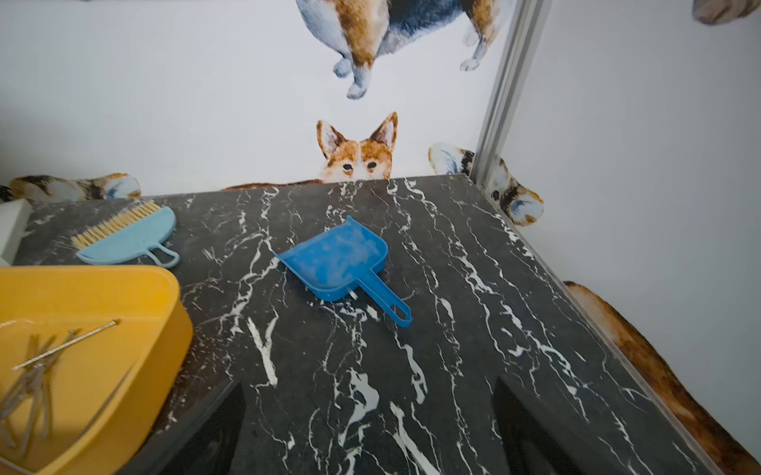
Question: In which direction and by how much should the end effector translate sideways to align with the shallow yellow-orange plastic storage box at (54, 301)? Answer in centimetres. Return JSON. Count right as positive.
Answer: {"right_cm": -32.8}

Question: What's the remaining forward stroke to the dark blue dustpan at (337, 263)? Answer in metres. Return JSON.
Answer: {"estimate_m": 0.240}

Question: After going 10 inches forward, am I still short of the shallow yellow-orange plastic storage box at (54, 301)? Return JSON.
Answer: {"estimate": false}

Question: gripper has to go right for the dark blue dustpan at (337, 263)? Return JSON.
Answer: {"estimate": false}

